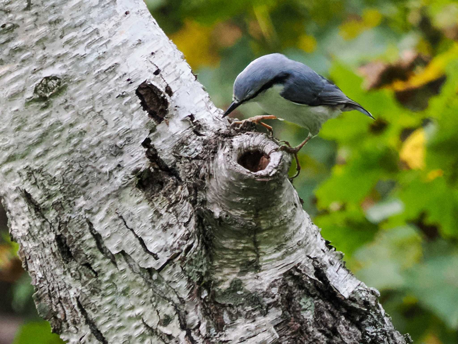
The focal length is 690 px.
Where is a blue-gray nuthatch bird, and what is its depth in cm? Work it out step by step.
Location: (290, 95)
Opposite edges: (236, 80), (372, 118)
Span in pixels = √((372 − 236)² + (118 − 80)²) = 141 px
Actual span ≈ 11.7 cm
Depth = focal length × actual span ÷ span in pixels = 690 × 11.7 ÷ 141 = 57.3 cm
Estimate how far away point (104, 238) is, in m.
0.413
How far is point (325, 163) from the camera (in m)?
0.809
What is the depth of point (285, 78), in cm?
56.5
